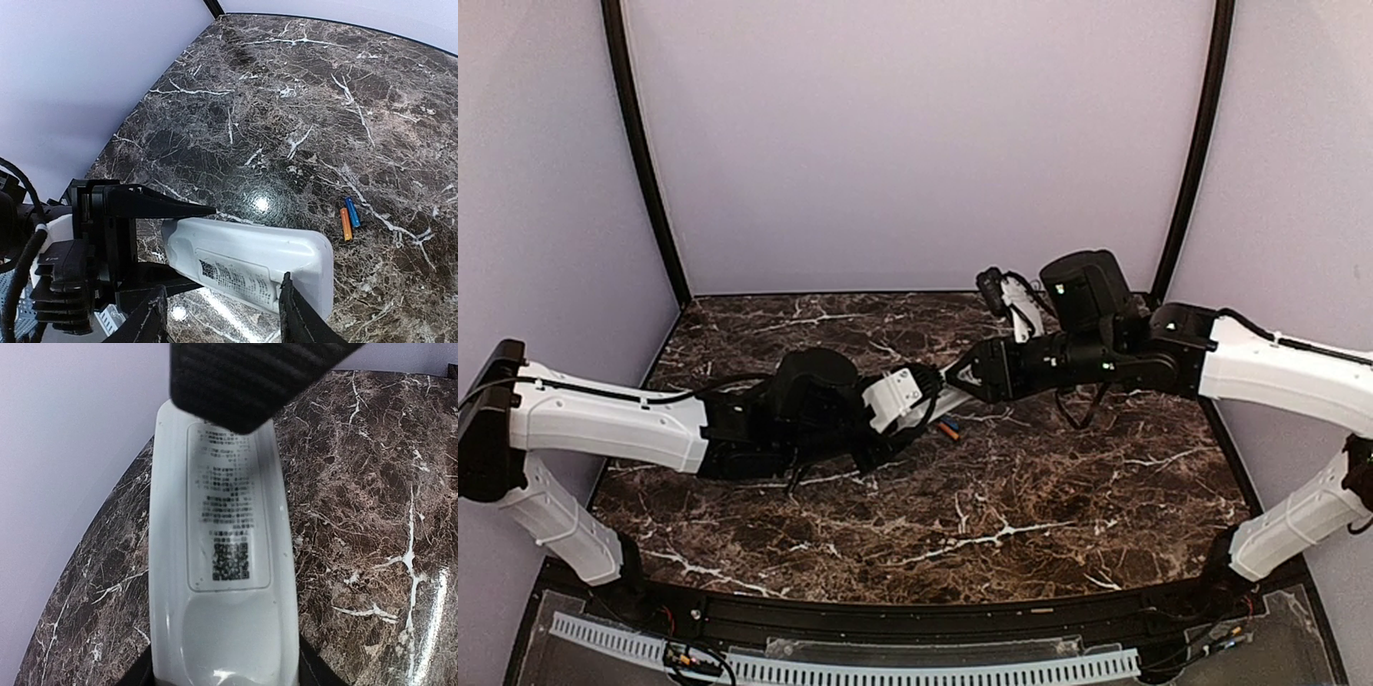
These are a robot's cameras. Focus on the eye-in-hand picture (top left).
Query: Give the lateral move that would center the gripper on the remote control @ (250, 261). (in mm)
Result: right 14 mm
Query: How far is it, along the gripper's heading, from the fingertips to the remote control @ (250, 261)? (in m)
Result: 0.023 m
